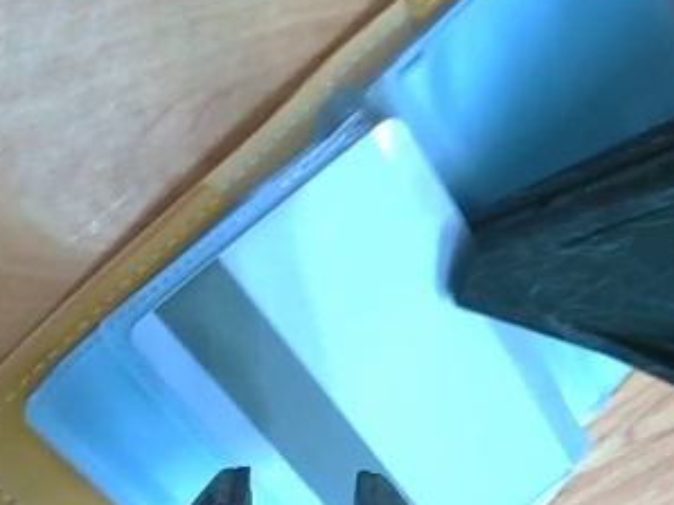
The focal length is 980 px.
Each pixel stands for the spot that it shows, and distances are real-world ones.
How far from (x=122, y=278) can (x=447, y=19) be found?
68 millimetres

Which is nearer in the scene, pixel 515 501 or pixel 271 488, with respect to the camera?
pixel 271 488

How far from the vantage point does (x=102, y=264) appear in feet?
0.483

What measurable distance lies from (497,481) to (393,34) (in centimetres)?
8.9

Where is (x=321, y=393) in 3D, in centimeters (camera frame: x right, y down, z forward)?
(-0.3, 2.5, 16.7)

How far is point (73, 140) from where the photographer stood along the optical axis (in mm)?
140

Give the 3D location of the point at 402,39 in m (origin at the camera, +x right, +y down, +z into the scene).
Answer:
(0.010, -0.034, 0.165)

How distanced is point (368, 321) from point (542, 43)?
0.057 m

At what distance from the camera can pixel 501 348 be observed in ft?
0.602

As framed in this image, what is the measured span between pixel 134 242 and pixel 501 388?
78 millimetres

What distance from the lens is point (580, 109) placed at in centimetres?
18.4

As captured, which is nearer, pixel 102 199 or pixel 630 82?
pixel 102 199

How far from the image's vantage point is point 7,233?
0.453 ft

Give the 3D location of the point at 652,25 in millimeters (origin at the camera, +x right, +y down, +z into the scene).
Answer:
(59, -42, 190)

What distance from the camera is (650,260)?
154mm

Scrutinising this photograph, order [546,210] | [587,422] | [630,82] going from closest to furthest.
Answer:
[546,210] < [630,82] < [587,422]

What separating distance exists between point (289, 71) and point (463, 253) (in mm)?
44

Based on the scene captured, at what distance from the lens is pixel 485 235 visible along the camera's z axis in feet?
0.539

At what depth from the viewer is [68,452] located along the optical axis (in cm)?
15.2

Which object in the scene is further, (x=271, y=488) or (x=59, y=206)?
(x=271, y=488)

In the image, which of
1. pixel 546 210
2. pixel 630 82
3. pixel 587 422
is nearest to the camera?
pixel 546 210

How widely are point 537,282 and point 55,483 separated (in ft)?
0.276

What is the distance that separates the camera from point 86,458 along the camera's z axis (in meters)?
0.153
